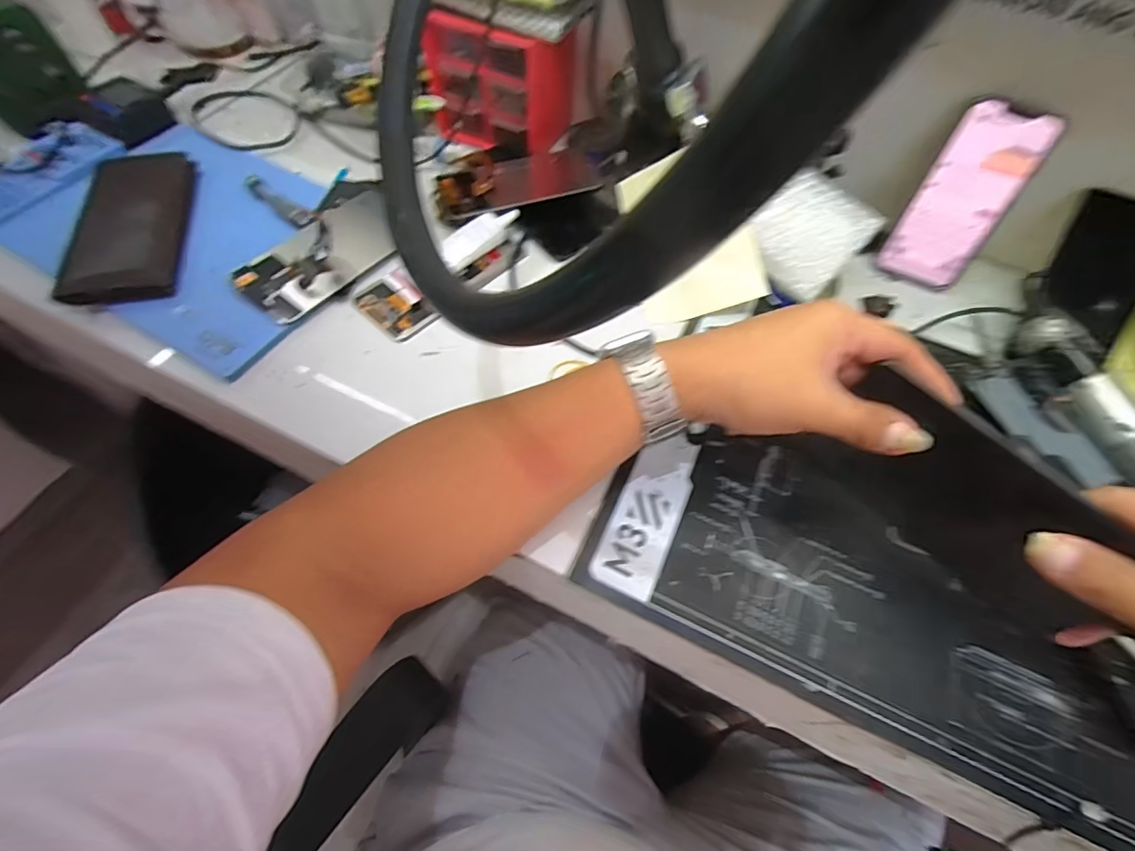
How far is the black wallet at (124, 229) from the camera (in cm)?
45.8
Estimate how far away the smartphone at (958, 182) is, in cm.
45.2
